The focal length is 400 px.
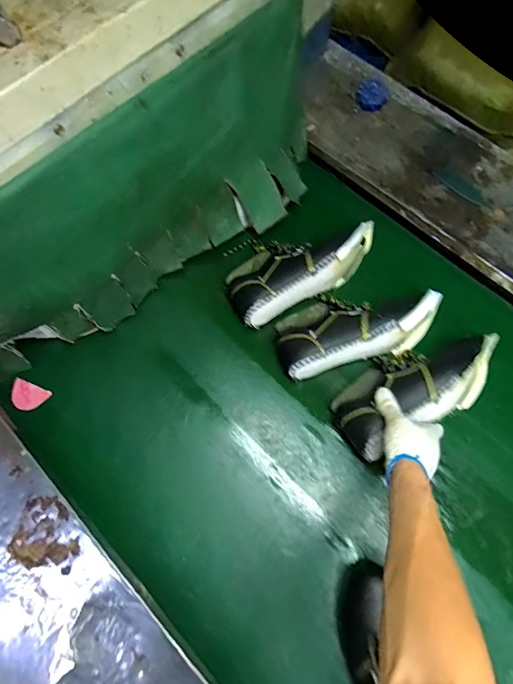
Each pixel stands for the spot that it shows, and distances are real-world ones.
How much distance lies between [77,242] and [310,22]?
63.4 centimetres

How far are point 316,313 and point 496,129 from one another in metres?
1.166

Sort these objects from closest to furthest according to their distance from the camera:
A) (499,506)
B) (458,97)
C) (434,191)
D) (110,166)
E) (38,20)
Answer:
(38,20) < (110,166) < (499,506) < (434,191) < (458,97)

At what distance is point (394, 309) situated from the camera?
71.0cm

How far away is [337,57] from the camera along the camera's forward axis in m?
0.915

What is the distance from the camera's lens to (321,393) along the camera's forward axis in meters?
0.715

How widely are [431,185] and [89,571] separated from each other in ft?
2.904

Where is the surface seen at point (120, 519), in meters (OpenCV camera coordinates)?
(-0.222, 0.290, 0.663)

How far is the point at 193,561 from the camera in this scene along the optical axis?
2.075ft

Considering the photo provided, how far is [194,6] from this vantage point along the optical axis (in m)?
0.513

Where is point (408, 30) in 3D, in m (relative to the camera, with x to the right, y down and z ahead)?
(0.580, -1.186, 1.543)

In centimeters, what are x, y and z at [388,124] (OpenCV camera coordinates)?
(26.9, -44.5, 82.7)

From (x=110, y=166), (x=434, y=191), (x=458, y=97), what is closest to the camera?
(x=110, y=166)

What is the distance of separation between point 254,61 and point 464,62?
1.074 m

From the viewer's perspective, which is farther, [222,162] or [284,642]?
[222,162]

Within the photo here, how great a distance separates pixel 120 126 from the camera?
0.547 meters

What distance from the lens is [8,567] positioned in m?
0.608

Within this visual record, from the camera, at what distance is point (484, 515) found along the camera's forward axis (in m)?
0.649

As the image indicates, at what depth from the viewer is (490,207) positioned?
77.2cm

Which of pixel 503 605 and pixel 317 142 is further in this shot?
pixel 317 142

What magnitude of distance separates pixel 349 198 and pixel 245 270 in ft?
1.240

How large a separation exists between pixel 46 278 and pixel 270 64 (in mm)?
491

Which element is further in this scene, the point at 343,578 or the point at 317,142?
the point at 317,142
